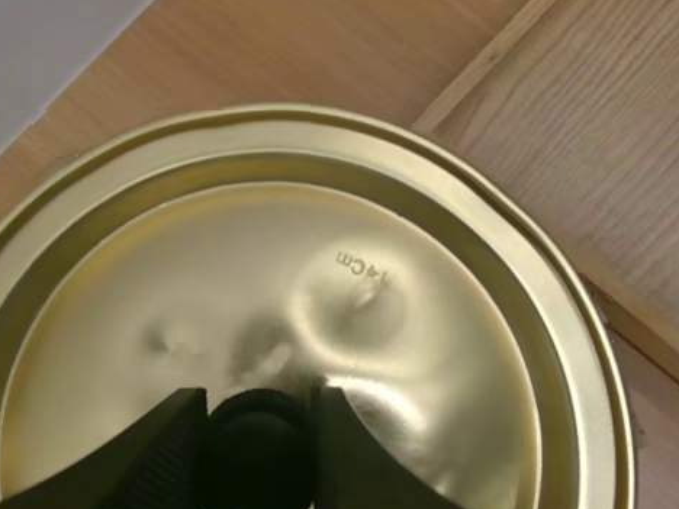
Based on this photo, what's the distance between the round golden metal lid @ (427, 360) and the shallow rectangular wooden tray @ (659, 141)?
My estimate is 0.164 meters.
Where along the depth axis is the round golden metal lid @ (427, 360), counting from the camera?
Looks like 0.144 meters.
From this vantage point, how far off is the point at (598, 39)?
Estimated at 0.250 meters.
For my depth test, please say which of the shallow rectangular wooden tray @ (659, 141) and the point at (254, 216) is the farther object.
It's the shallow rectangular wooden tray @ (659, 141).
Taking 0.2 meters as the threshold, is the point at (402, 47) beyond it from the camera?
yes
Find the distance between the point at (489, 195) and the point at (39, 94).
approx 0.234 meters
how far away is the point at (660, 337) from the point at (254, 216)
0.156 meters
